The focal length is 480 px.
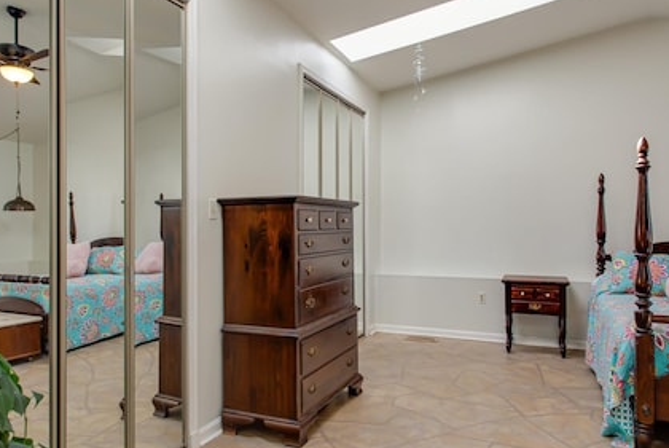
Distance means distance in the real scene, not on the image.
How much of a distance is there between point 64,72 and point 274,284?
4.47 ft

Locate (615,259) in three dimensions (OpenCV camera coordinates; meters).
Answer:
(2.31, 0.29, 3.97)

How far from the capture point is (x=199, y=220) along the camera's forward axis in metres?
2.48

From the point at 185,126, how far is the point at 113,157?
1.42 ft

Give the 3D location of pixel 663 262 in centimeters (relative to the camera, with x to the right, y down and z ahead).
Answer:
(262, 31, 384)

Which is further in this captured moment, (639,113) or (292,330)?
(639,113)

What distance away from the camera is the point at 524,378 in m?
3.60

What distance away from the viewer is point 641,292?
248 cm

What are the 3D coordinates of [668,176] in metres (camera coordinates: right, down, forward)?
(2.93, -0.42, 4.23)

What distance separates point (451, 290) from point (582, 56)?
8.29 feet

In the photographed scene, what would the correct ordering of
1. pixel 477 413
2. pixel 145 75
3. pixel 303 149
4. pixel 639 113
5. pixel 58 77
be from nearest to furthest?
pixel 58 77
pixel 145 75
pixel 477 413
pixel 303 149
pixel 639 113

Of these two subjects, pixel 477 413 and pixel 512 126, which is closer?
pixel 477 413

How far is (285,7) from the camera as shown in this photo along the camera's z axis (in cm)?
323

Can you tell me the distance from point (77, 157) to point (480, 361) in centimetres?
341

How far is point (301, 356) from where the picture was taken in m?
2.53

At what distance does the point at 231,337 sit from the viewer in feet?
8.66

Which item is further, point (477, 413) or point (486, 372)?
point (486, 372)

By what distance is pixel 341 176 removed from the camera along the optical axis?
439 cm

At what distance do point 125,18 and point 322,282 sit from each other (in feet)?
5.47

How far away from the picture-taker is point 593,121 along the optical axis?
14.6ft

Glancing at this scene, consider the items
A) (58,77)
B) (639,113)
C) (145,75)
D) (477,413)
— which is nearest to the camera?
(58,77)

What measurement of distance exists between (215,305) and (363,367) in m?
1.70

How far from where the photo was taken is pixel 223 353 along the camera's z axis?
2.66 meters
